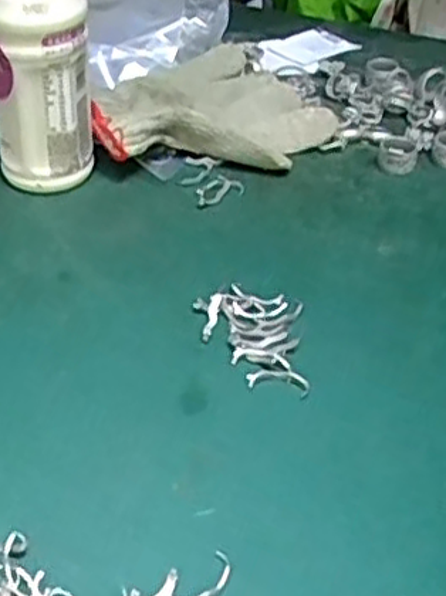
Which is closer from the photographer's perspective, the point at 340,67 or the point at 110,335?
the point at 110,335

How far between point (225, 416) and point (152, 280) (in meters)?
0.118

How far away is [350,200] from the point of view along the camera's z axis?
2.022 ft

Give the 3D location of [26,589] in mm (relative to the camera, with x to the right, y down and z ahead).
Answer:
(-82, 120, 365)

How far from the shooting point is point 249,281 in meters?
0.530

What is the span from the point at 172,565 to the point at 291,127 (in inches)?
14.78

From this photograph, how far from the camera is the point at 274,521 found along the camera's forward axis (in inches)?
15.83

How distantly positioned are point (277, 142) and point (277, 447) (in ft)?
0.935

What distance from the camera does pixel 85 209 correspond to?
58.9 cm

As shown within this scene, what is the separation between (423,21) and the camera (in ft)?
5.125

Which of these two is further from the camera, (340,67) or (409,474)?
(340,67)

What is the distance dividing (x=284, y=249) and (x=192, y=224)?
0.066m

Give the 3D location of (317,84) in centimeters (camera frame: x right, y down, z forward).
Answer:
(8.1, -18.4, 73.8)

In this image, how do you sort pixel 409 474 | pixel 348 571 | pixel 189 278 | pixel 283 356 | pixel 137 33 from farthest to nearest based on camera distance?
pixel 137 33, pixel 189 278, pixel 283 356, pixel 409 474, pixel 348 571

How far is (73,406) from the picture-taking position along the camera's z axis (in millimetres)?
451

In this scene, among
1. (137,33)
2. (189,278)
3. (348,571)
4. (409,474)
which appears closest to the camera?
(348,571)

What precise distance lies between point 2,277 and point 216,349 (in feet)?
0.476

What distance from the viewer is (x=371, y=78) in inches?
29.14

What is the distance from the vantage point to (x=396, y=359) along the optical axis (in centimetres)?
48.8

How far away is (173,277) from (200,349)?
0.209 ft

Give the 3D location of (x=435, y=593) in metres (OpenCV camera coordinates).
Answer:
(0.088, 0.122, 0.382)

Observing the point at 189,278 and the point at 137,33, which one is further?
the point at 137,33

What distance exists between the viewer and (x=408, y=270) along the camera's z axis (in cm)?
54.9
